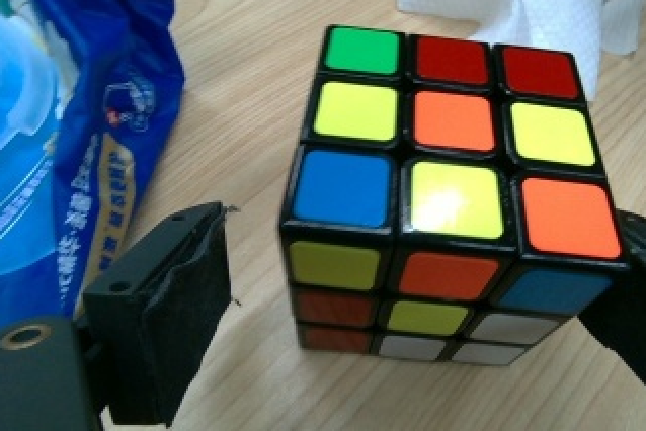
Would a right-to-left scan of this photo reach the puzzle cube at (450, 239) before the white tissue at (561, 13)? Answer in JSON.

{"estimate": "no"}

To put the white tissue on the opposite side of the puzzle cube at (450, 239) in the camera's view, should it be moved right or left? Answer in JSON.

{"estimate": "left"}

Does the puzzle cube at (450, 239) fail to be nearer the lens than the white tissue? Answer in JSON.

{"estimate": "no"}

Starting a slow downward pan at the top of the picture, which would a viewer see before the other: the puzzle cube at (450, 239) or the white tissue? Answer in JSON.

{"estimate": "the white tissue"}

